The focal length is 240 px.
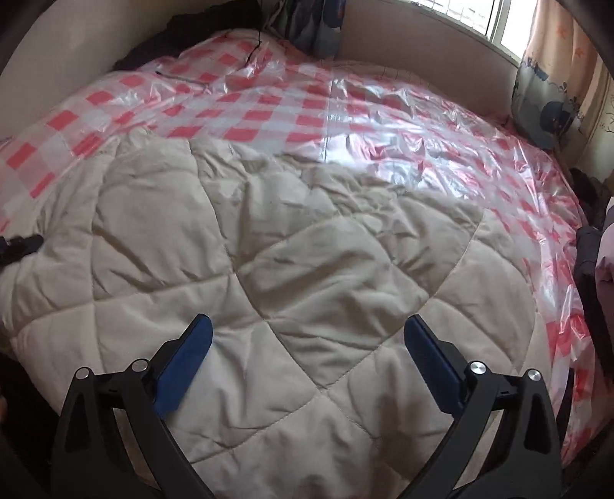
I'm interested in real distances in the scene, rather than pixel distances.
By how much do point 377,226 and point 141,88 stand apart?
24.46 inches

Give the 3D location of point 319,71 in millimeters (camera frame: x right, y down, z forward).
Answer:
(47, -605, 635)

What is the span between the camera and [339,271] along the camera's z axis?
0.480ft

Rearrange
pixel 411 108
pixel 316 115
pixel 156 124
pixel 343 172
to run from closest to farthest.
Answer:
pixel 343 172 → pixel 156 124 → pixel 316 115 → pixel 411 108

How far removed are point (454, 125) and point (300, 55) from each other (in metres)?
0.67

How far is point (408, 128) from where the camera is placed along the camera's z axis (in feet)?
1.58

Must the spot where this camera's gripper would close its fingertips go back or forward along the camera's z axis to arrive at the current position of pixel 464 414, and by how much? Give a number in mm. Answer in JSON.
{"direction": "back", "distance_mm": 88}

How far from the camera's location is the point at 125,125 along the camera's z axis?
32.9 centimetres

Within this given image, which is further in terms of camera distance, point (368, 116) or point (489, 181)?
point (368, 116)

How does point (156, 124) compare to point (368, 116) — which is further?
point (368, 116)

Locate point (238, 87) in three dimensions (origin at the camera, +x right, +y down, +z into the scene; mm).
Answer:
(-191, -459, 538)

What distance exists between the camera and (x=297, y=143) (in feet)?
1.17

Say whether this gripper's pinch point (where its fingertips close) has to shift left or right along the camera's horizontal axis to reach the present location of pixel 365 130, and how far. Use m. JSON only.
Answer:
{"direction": "right", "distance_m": 0.121}

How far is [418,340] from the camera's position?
92 mm

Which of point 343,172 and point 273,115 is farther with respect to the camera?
point 273,115

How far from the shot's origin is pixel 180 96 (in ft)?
1.50

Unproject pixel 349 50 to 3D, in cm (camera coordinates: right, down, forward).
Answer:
(19.8, -89.9, 77.3)

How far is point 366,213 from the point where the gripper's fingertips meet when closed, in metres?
0.10

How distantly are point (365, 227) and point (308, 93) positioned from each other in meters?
0.57

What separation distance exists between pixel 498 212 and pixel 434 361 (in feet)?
1.28

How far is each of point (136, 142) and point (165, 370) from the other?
0.26 meters

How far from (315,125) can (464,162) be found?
1.139 feet

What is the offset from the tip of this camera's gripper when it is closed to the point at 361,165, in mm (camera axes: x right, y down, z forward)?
(84, -164, 208)

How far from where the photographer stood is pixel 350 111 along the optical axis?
504 millimetres

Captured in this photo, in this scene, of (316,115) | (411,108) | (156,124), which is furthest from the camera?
(411,108)

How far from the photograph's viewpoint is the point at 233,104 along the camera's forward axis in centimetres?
48.0

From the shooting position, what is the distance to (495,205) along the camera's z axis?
12.86 inches
